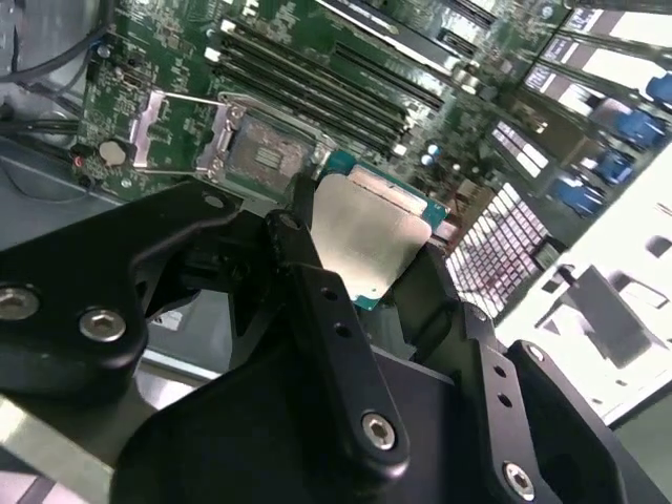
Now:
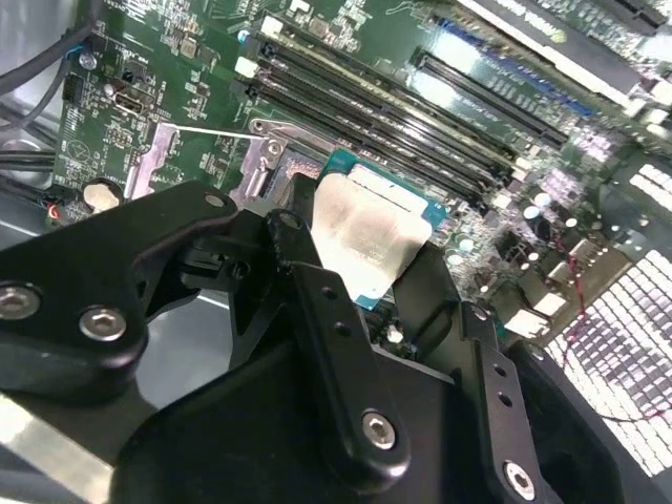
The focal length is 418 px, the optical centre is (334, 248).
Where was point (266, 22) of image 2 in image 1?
[223, 23]
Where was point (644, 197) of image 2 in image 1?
[497, 144]
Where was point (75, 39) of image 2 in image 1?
[95, 36]
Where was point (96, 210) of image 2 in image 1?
[107, 163]
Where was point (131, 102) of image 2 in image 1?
[134, 80]
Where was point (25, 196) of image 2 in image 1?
[54, 154]
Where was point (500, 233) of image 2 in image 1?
[408, 178]
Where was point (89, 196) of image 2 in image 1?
[103, 152]
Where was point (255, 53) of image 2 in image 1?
[218, 44]
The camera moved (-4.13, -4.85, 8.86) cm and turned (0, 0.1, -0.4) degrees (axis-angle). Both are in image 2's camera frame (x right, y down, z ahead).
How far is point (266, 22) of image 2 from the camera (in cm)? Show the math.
In image 1: (223, 23)
Lens distortion: small
Without the rotation = (223, 23) rotated by (0, -0.1, 0.4) degrees = (224, 22)
Parallax in x = 224 - 266 = -42 px
Pixels from centre = 224 - 334 = -110 px
Depth = (focal length * move right - pixels from centre * move ahead) / parallax = (418 * (-4.13) - (-110) * 8.86) / (-42) = (-1726.34 - (-974.6)) / (-42) = -751.74 / (-42) = 17.9 cm
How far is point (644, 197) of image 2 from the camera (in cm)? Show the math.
In image 1: (497, 144)
Lens distortion: small
Without the rotation = (497, 144) rotated by (0, -0.1, 0.4) degrees = (497, 145)
Parallax in x = 497 - 644 = -147 px
Pixels from centre = 497 - 334 = 163 px
Depth = (focal length * move right - pixels from centre * move ahead) / parallax = (418 * (-4.13) - 163 * 8.86) / (-147) = (-1726.34 - 1444.18) / (-147) = -3170.52 / (-147) = 21.6 cm
